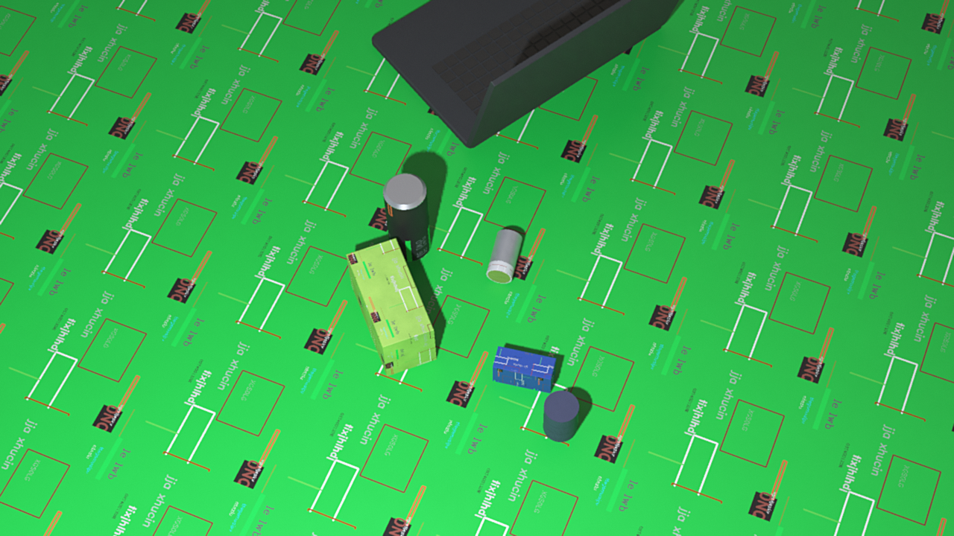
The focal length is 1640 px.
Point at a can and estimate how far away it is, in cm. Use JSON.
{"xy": [408, 214], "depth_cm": 199.4}
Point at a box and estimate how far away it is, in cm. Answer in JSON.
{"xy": [524, 369], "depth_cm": 197.3}
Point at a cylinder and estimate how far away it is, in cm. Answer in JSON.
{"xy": [560, 416], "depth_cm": 192.2}
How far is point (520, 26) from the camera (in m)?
2.266
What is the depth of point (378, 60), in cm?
225.8
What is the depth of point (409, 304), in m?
1.975
